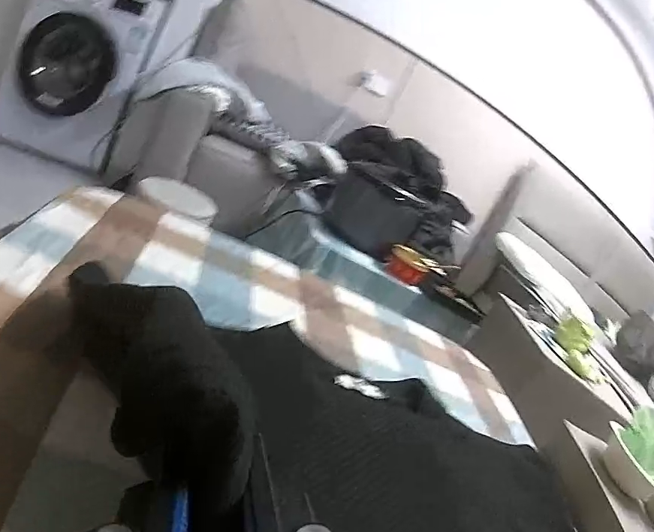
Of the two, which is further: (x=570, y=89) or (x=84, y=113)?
(x=570, y=89)

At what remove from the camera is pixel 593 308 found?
11.098ft

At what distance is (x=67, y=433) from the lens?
251 millimetres

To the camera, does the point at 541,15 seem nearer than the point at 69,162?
No

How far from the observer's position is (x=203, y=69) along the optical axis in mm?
2078

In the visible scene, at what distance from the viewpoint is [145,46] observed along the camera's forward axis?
2.180 metres

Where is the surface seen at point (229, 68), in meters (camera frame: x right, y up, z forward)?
(-0.535, 1.230, 2.639)

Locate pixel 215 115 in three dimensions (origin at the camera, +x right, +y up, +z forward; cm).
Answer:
(-50.7, 74.4, 214.1)

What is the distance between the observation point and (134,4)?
6.849 ft

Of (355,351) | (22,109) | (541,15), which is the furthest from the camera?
(541,15)

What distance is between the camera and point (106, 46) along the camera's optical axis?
2.100 m

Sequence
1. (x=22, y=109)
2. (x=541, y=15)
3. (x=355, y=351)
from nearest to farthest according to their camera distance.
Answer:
1. (x=355, y=351)
2. (x=22, y=109)
3. (x=541, y=15)

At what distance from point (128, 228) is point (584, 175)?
367.6 centimetres

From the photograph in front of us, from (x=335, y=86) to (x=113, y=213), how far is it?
256.4cm

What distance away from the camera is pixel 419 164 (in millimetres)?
2482

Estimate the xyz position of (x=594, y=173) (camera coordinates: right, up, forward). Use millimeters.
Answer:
(2222, 802, 3293)

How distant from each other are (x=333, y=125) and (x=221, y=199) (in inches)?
44.34

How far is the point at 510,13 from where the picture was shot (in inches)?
112.03

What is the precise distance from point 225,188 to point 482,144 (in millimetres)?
1957

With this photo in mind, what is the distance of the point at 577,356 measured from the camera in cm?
113.7

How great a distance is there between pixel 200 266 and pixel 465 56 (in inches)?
118.78

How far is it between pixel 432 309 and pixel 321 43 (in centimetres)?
203.3

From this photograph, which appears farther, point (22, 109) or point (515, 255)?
point (515, 255)
